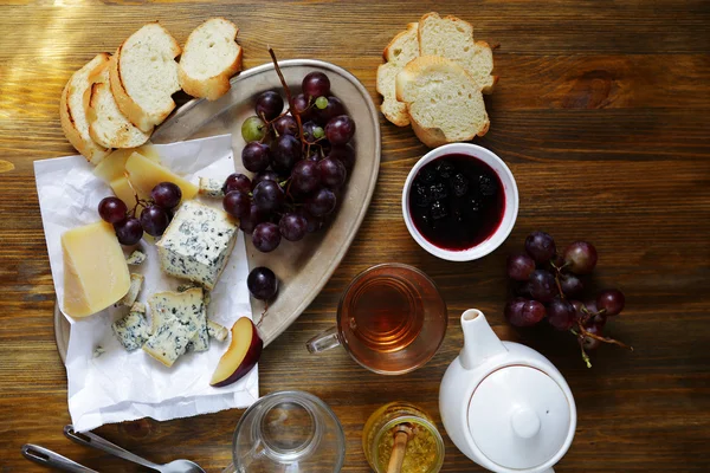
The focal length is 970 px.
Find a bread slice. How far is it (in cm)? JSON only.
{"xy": [79, 112], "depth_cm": 74.8}
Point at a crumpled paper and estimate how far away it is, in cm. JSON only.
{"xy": [94, 336], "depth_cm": 74.8}
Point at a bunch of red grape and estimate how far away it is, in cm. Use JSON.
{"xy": [291, 164], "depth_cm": 74.0}
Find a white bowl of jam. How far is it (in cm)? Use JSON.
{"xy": [460, 202], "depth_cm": 72.4}
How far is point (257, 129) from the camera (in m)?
0.741
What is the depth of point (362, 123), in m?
0.756
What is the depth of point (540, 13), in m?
0.778
